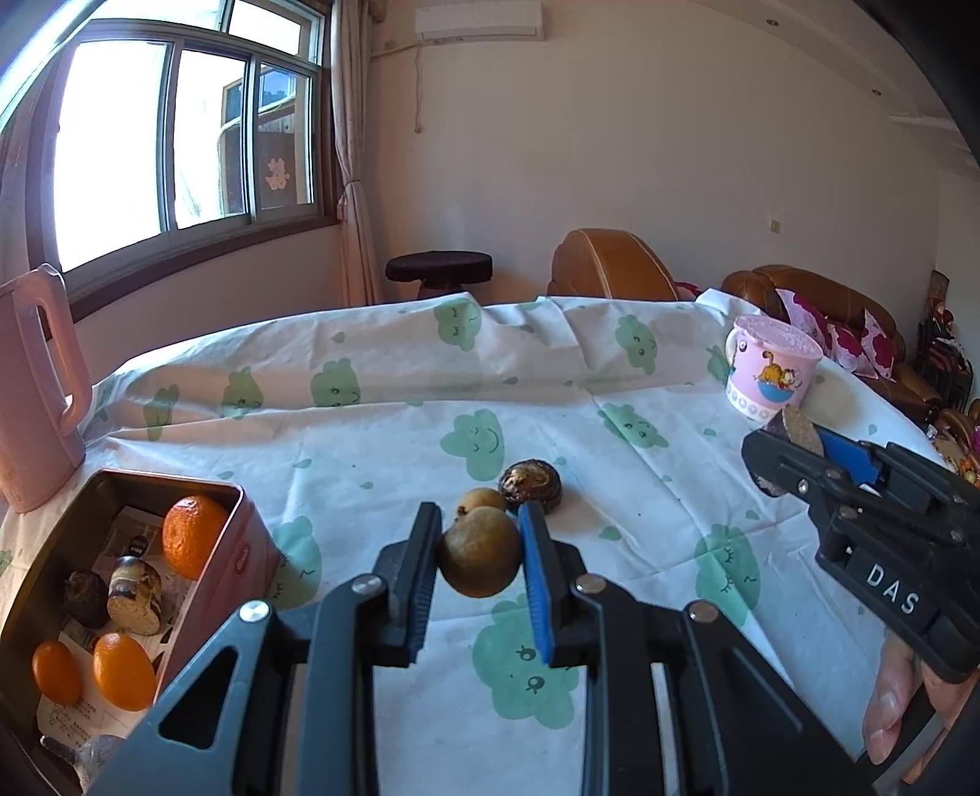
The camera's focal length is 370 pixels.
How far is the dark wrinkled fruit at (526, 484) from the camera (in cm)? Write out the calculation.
Real size ~ 3.6 cm
Edge pixels: (498, 484), (561, 486)
Apparent size = sqrt((561 - 498)**2 + (486 - 484)**2) = 63 px
Depth = focal length * real size / apparent size = 370 * 3.6 / 63 = 21.1 cm
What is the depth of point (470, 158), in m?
1.931
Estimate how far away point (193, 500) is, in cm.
15.0
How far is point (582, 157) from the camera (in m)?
1.838
